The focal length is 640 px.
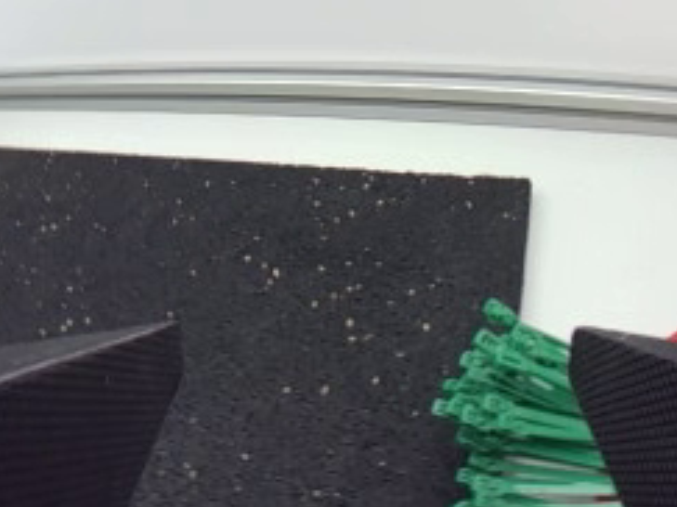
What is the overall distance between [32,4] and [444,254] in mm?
559

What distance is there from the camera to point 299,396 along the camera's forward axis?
386 millimetres

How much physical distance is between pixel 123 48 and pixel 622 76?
52.3 cm

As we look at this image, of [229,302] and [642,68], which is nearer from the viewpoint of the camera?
[229,302]

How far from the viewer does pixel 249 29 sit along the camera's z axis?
0.59 m

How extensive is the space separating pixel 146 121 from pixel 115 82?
60 mm

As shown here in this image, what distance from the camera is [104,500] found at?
80 mm

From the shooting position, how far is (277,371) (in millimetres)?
401

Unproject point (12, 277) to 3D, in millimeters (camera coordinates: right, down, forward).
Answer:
(-281, 27, 496)

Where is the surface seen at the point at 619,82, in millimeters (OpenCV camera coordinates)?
(246, -147, 502)

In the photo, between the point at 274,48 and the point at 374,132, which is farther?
the point at 274,48

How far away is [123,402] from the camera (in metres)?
0.09

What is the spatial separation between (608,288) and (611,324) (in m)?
0.03

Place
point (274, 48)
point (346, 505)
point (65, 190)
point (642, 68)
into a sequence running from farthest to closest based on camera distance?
point (274, 48) → point (65, 190) → point (642, 68) → point (346, 505)

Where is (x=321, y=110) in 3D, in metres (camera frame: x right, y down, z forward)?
(-0.016, -0.135, 0.587)

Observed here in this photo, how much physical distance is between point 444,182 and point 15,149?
1.513 ft

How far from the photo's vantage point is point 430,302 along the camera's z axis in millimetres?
417

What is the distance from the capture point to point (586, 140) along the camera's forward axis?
1.679 ft

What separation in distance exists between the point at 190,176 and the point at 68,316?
0.17 meters

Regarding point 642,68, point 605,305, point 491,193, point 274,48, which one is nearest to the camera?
point 605,305

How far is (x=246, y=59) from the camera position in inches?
24.15

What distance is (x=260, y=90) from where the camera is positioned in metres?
0.59

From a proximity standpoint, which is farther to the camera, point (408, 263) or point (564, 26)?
point (564, 26)
